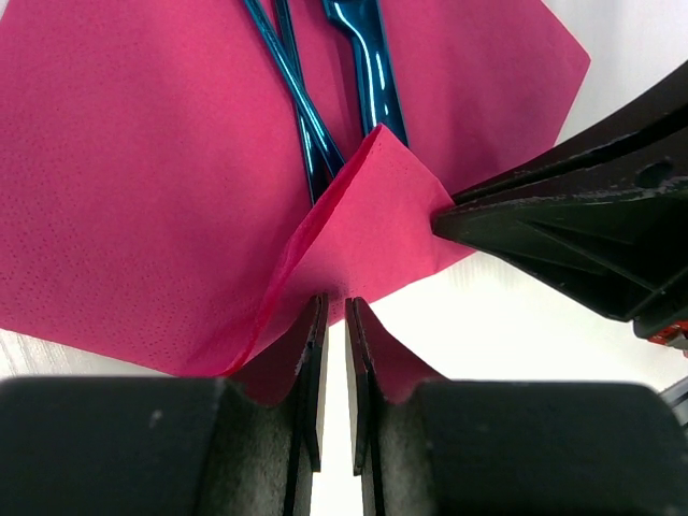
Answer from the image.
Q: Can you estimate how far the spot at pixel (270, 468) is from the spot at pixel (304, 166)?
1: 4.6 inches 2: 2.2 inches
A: 1: 4.6 inches
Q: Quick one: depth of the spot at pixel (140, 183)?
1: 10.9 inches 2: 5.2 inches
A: 2: 5.2 inches
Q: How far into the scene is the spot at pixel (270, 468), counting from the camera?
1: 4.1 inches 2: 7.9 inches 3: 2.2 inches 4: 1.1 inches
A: 3: 2.2 inches
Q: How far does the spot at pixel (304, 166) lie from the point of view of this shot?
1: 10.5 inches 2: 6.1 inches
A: 2: 6.1 inches
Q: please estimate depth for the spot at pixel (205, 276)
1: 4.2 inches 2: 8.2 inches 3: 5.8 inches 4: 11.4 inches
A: 3: 5.8 inches
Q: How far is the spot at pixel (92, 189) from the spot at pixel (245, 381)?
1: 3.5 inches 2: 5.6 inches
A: 1: 3.5 inches
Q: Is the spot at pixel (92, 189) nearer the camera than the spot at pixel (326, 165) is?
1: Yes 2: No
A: 1: Yes
